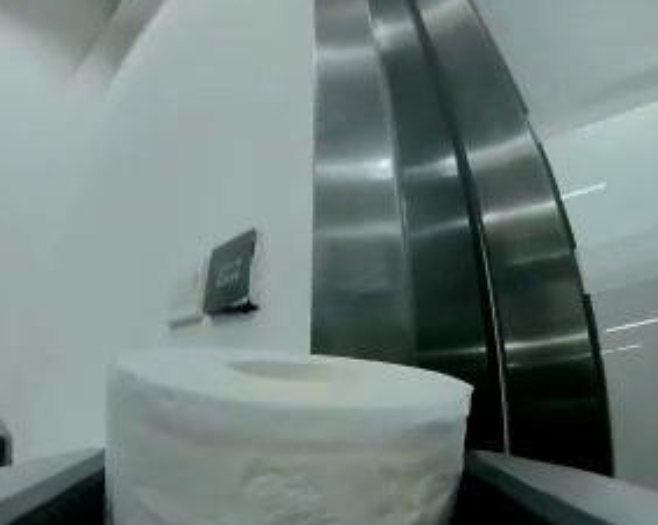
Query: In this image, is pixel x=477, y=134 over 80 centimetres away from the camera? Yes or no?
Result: No.
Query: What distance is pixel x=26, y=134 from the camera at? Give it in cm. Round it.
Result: It's roughly 268 centimetres from the lens.
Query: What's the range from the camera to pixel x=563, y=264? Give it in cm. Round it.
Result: 35 centimetres.
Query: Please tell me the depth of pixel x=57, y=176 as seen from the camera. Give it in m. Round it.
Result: I'd estimate 2.81 metres.
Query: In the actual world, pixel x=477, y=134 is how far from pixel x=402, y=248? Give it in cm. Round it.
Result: About 34 centimetres.
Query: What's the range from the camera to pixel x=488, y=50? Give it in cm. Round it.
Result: Pixel x=488, y=50 sits about 49 centimetres away.
